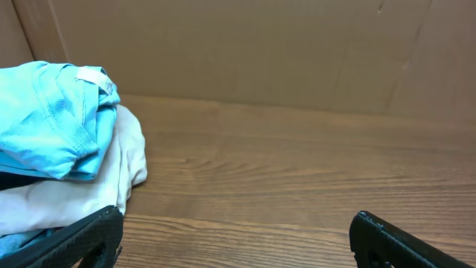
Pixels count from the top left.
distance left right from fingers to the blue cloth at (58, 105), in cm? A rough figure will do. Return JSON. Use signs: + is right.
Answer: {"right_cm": -18}
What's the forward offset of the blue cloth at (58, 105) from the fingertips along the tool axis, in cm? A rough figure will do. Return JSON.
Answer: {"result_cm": 15}
